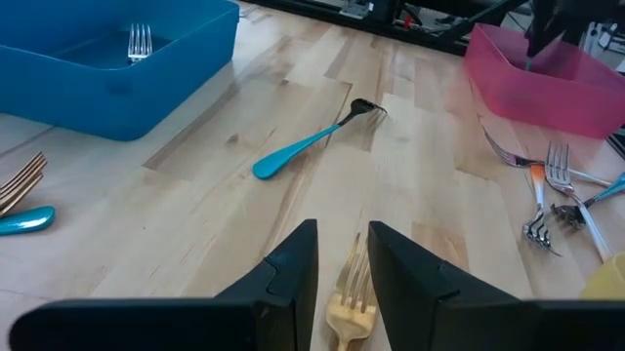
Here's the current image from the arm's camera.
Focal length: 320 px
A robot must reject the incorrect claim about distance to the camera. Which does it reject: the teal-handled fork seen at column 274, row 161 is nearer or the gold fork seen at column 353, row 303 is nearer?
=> the teal-handled fork is nearer
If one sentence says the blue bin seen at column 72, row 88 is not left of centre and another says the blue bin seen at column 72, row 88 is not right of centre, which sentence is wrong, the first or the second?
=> the first
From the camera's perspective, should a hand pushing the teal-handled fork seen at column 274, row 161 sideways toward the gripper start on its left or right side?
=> left
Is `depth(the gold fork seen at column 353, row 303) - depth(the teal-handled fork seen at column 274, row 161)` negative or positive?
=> negative
